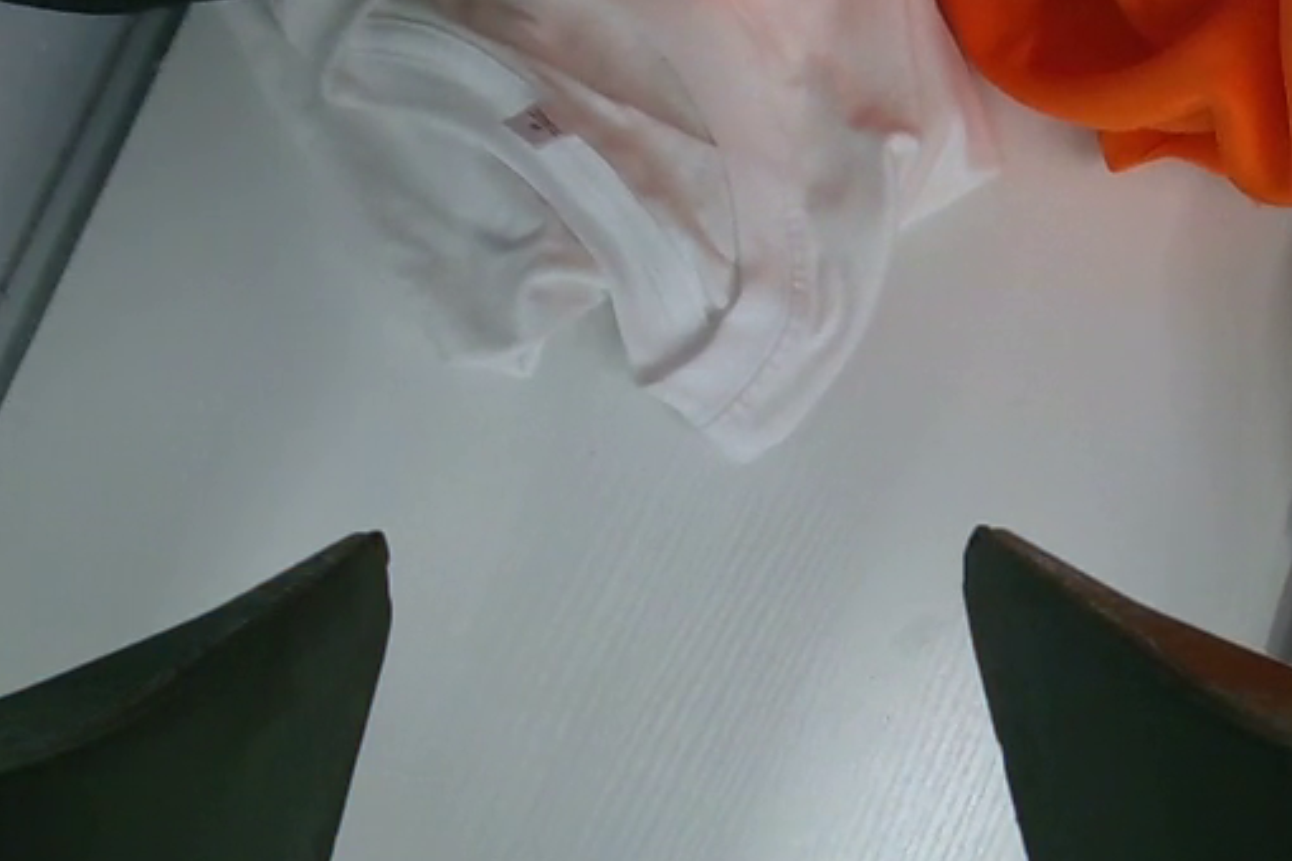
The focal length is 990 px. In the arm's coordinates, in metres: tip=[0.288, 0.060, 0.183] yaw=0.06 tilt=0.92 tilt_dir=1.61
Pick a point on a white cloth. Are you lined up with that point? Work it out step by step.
White cloth: at (563, 127)
Spot straight below the gripper: (667, 516)
Gap right in the picture ~ -0.028 m
Gap up in the picture ~ 0.110 m
Picture right, in the arm's axes = (cos(yaw), sin(yaw)) = (cos(0.06), sin(0.06)) = (0.998, 0.060)
Picture up, in the arm's axes = (-sin(yaw), cos(yaw)) = (-0.060, 0.998)
Move = gap right * picture right + gap up * picture up = -0.028 * (0.998, 0.060) + 0.110 * (-0.060, 0.998) = (-0.035, 0.108) m
Target = tip + move = (0.288, 0.060) + (-0.035, 0.108) = (0.253, 0.168) m
Distance to move = sqrt((-0.035)**2 + 0.108**2) = 0.114 m
Lined up (within 0.02 m)? 0.114 >= 0.02, so no
